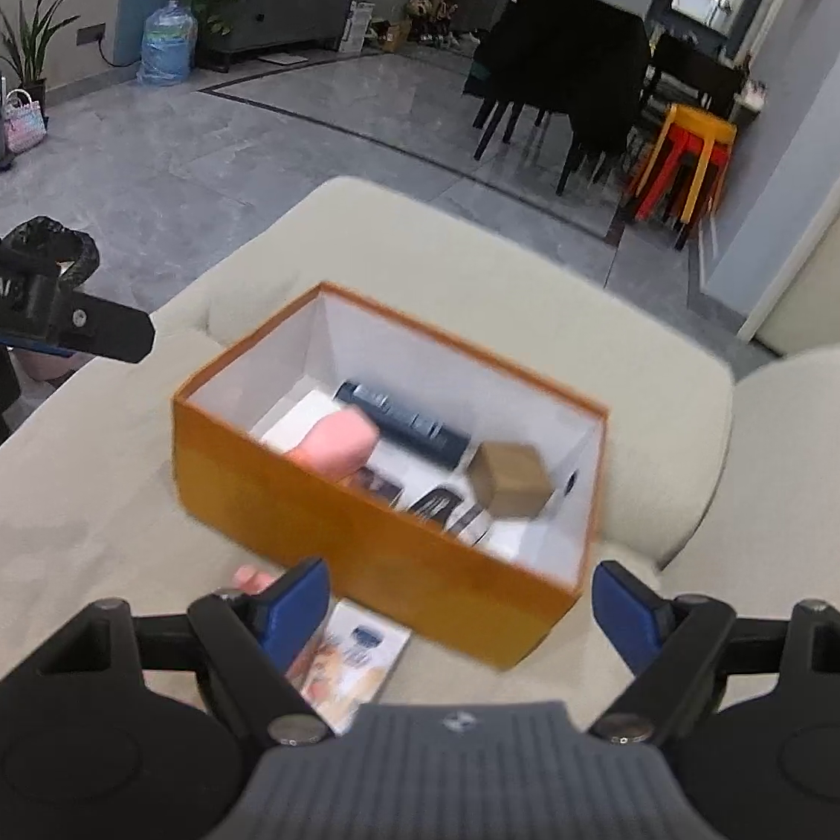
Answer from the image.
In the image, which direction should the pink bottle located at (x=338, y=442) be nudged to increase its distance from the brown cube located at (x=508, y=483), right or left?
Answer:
left
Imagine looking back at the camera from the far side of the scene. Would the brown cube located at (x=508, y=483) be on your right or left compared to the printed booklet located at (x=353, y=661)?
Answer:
left
